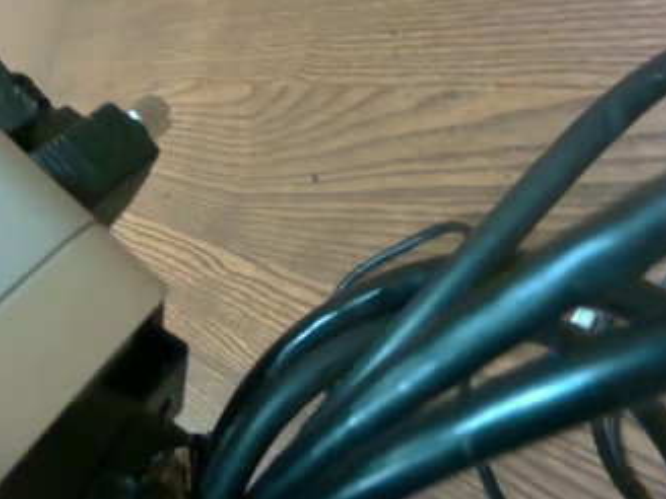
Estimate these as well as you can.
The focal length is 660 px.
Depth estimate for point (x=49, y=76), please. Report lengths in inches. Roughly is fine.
Around 32in.
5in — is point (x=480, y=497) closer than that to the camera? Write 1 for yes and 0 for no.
0
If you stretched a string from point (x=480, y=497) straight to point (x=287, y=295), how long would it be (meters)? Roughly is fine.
Around 0.17m.
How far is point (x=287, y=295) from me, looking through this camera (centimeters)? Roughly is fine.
Around 41cm.
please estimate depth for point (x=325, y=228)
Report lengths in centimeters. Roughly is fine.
Around 40cm.
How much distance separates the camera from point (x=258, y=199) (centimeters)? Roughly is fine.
Around 45cm.
